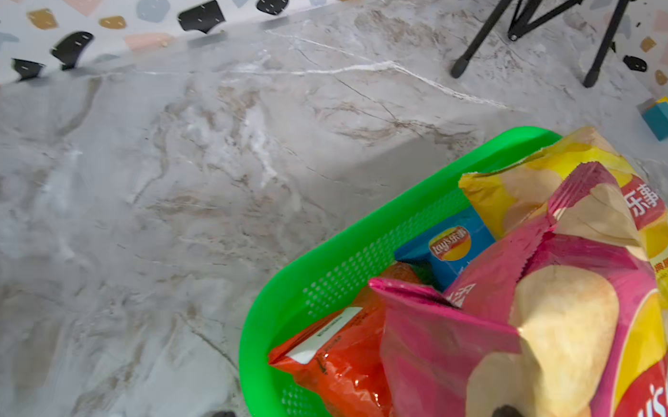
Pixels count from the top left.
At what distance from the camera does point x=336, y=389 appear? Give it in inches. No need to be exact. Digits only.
8
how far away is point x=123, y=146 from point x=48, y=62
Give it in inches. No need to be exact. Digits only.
5
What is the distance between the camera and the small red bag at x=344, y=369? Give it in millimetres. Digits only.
210
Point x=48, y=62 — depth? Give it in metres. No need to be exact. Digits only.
0.40
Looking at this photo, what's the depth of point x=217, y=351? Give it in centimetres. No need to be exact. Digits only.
29
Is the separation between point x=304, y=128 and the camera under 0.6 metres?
yes
